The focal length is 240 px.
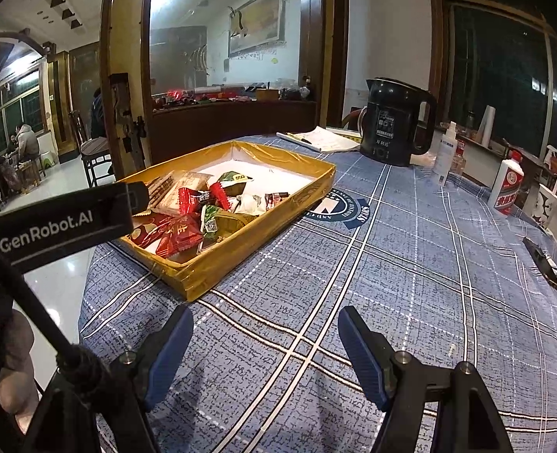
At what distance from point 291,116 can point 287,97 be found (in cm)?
15.1

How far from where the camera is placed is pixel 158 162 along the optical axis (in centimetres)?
129.5

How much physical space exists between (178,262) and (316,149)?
0.481 meters

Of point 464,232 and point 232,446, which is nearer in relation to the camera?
point 232,446

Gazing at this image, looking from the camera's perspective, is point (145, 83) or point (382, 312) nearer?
point (382, 312)

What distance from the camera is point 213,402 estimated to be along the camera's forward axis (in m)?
0.120

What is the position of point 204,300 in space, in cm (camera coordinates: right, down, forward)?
(-6.2, 6.1, 18.8)

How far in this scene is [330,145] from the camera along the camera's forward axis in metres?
0.659

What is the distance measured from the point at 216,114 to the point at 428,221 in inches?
53.71

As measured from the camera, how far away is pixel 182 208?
0.836 ft

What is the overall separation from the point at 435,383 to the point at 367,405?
10.0cm

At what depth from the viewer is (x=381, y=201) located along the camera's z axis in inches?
15.05

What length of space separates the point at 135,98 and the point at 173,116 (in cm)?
27.8

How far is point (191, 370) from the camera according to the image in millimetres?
136

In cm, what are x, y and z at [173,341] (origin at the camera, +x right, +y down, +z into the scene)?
(-4.0, 4.3, 7.7)

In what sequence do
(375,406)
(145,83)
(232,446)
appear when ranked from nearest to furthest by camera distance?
(232,446) < (375,406) < (145,83)

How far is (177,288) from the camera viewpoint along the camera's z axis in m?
0.184

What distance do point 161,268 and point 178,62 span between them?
1527 millimetres

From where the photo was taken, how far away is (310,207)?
0.333 m

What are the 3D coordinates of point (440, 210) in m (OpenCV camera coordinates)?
(0.316, -0.037, 0.390)

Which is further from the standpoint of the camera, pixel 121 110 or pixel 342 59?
pixel 342 59

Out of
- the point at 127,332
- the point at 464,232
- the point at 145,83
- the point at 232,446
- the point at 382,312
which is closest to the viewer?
the point at 232,446

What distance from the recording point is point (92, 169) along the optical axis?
208.4cm
